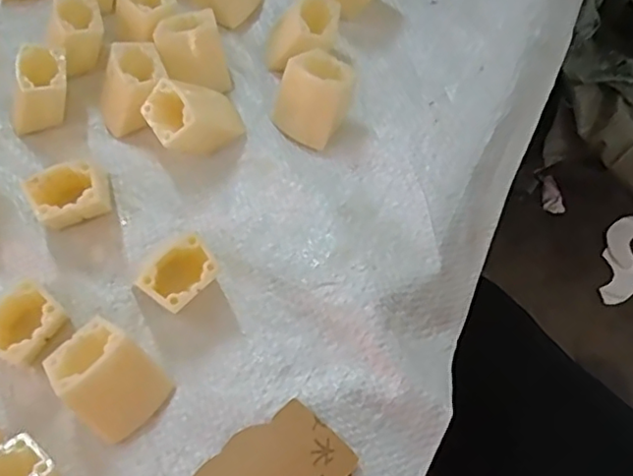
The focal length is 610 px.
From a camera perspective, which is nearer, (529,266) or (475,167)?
(475,167)

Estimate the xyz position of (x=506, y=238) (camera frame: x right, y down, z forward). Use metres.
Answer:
(0.334, 0.001, 1.071)

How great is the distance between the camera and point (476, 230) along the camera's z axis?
0.344 m

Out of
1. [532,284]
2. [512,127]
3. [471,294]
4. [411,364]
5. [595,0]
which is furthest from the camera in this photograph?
[532,284]

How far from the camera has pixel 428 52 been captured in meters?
0.378

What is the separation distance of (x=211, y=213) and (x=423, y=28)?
0.596 ft

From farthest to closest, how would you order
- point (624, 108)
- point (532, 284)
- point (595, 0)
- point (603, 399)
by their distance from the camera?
point (532, 284), point (624, 108), point (595, 0), point (603, 399)

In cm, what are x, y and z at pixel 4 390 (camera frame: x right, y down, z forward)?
(-14.8, 7.2, 28.9)

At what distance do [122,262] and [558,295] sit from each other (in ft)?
2.954

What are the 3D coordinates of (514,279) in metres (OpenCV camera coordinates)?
(0.343, 0.072, 1.056)

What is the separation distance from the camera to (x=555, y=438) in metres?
0.494

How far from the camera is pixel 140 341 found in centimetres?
29.8

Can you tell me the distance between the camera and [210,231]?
32.2cm

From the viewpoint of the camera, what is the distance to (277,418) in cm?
27.3

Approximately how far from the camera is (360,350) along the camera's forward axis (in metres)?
0.290

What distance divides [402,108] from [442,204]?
64 millimetres

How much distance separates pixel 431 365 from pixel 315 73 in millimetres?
164

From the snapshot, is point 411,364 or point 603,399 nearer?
point 411,364

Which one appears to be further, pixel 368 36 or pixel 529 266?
pixel 529 266

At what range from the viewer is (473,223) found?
341 millimetres

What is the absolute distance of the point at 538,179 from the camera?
1140 mm

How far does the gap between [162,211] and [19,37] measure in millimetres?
178

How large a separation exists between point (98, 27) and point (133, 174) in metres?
0.093
